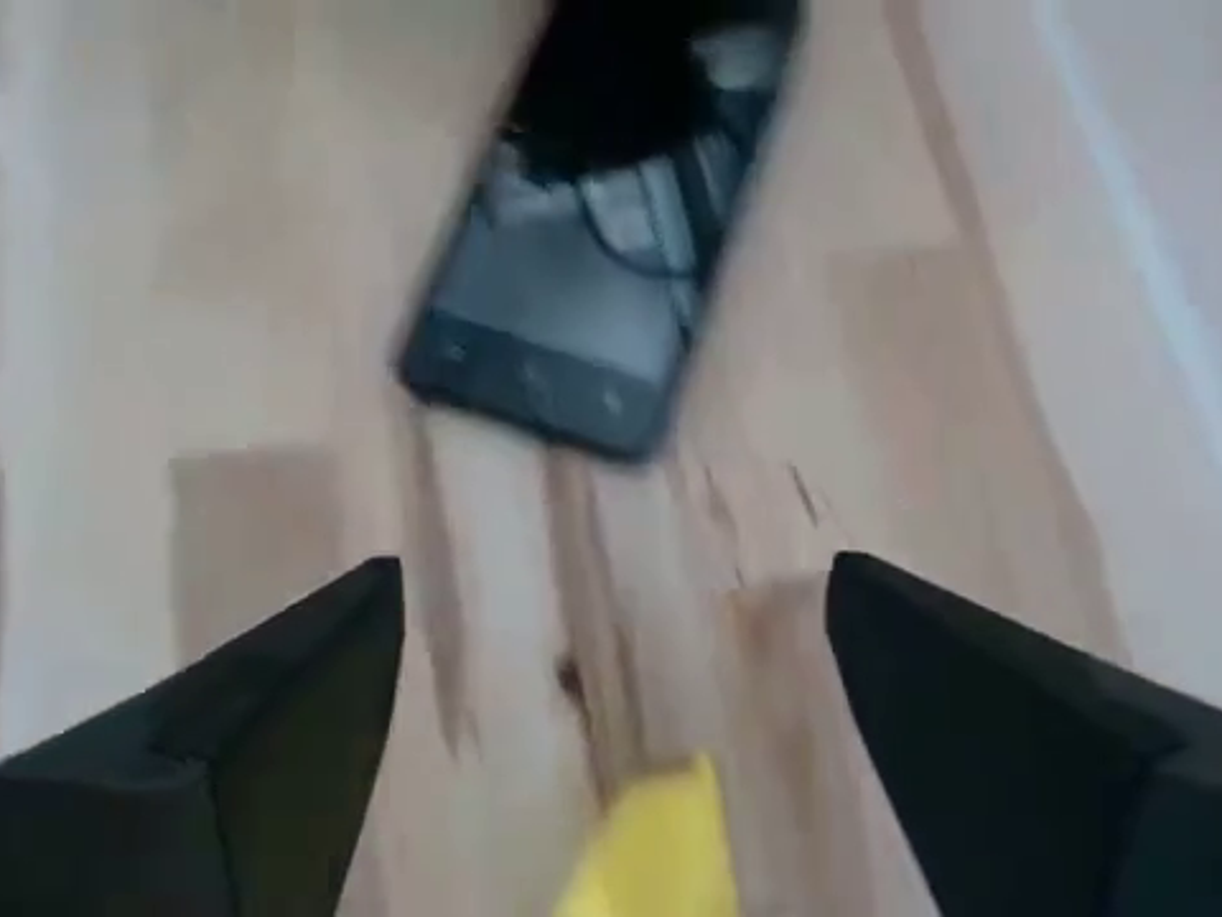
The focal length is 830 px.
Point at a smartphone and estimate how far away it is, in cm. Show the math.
Location: (591, 266)
Edge pixels: (481, 158), (725, 240)
Span in the image = √((725 − 481)² + (240 − 158)²) = 257 px
Physical span ≈ 6.9 cm
Depth = focal length × physical span ÷ span in the image = 830 × 6.9 ÷ 257 = 22.3 cm
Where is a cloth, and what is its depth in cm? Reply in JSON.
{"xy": [653, 841], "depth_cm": 16.9}
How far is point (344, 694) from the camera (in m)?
0.081
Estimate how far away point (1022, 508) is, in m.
0.203
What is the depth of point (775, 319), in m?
0.217
